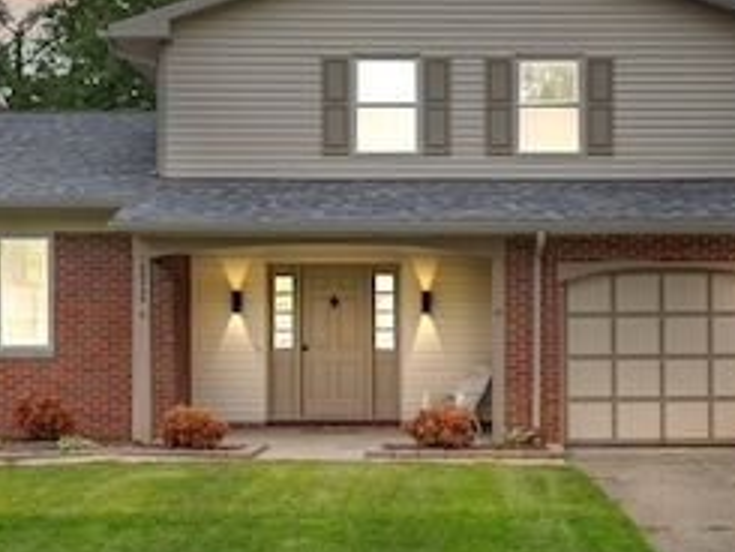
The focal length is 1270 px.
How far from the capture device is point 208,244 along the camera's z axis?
16.2 metres

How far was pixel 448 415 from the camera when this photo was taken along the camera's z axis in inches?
598

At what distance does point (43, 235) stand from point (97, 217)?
748 millimetres

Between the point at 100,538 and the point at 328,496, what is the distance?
8.48ft

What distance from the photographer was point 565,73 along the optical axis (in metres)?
17.4

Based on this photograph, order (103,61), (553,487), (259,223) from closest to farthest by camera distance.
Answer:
(553,487)
(259,223)
(103,61)

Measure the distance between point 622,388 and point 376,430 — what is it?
3.66m

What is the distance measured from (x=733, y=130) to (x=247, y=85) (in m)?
6.76

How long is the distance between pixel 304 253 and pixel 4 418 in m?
4.46

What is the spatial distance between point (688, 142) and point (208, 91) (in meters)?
6.66

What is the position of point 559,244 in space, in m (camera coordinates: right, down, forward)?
(2.44, -0.40, 16.02)

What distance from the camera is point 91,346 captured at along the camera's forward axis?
1642 centimetres

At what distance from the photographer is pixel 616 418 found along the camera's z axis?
16.2 m

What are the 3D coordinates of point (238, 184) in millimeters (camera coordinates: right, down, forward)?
(-1731, -1245, 17316)

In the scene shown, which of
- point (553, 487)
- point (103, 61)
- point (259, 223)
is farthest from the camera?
point (103, 61)

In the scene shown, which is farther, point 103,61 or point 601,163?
point 103,61

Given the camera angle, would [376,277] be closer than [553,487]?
No

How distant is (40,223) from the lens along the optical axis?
652 inches

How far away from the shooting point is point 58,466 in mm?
14095

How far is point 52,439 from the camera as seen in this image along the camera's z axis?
52.7 ft

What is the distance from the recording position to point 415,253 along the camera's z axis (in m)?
17.8

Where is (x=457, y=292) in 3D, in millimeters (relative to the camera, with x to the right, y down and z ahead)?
(1303, 232, 18215)

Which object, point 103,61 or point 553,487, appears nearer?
point 553,487
